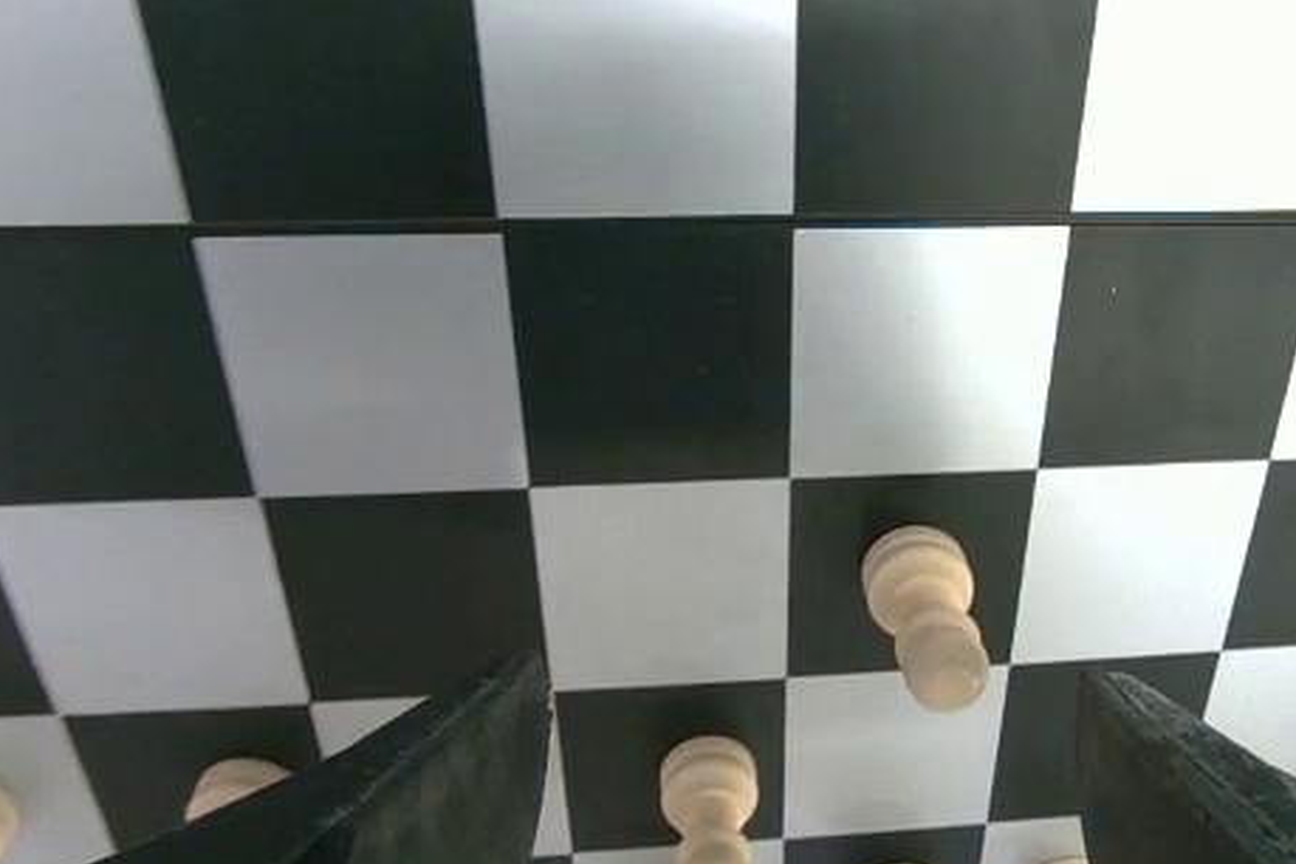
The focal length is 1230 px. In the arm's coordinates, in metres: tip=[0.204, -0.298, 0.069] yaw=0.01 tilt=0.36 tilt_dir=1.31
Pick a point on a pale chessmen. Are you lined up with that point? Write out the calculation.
Pale chessmen: at (913, 566)
Going straight down, the gripper lands at: (781, 553)
Error right in the image ≈ 0.019 m
Error up in the image ≈ 0.001 m
Image right, in the arm's axes = (cos(yaw), sin(yaw)) = (cos(0.01), sin(0.01)) = (1.000, 0.010)
Image up, in the arm's axes = (-sin(yaw), cos(yaw)) = (-0.010, 1.000)
Move = error right × image right + error up × image up = 0.019 × (1.000, 0.010) + 0.001 × (-0.010, 1.000) = (0.019, 0.001) m
Target = tip + move = (0.204, -0.298) + (0.019, 0.001) = (0.223, -0.297) m
Distance to move = √(0.019² + 0.001²) = 0.019 m
Lined up (within 0.02 m)? 0.019 < 0.02, so yes
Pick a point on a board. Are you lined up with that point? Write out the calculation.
Board: at (357, 269)
Going straight down, the gripper lands at: (781, 553)
Error right in the image ≈ -0.051 m
Error up in the image ≈ 0.045 m
Image right, in the arm's axes = (cos(yaw), sin(yaw)) = (cos(0.01), sin(0.01)) = (1.000, 0.010)
Image up, in the arm's axes = (-sin(yaw), cos(yaw)) = (-0.010, 1.000)
Move = error right × image right + error up × image up = -0.051 × (1.000, 0.010) + 0.045 × (-0.010, 1.000) = (-0.051, 0.044) m
Target = tip + move = (0.204, -0.298) + (-0.051, 0.044) = (0.153, -0.254) m
Distance to move = √((-0.051)² + 0.044²) = 0.067 m
Lined up (within 0.02 m)? 0.067 ≥ 0.02, so no
